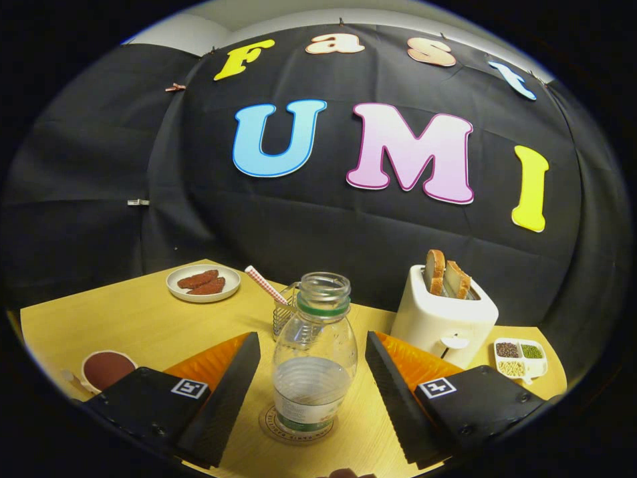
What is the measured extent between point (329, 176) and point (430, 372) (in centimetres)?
56.3

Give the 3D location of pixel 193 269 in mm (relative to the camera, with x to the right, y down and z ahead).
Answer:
(-377, 100, 579)

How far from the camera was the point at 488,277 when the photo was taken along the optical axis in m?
0.467

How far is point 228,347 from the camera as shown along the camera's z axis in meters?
0.107

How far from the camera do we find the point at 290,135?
589mm

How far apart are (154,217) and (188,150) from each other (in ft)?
1.264

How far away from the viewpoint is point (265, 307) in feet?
1.514

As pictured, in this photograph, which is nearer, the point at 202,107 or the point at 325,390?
the point at 325,390

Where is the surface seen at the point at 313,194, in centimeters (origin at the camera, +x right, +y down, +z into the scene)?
(-1.5, -14.2, 59.3)

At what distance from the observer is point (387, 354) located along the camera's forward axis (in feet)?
0.335

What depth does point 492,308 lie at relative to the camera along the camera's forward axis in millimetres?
190

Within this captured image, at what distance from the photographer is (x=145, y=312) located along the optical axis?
13.40 inches

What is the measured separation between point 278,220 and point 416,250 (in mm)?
400

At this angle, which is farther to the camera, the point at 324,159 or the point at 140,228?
the point at 140,228

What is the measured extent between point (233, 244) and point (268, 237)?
152 mm

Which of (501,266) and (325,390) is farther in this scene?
(501,266)

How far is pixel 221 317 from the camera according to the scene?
39.6cm
